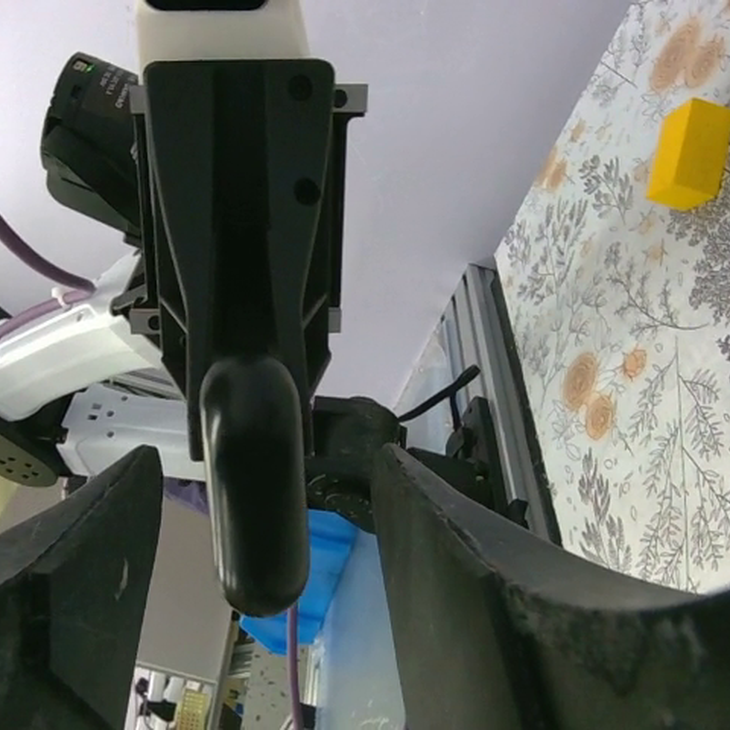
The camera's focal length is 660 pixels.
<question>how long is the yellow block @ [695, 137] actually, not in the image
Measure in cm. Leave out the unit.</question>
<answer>5.7</answer>
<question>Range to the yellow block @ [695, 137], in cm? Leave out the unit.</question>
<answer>34.5</answer>
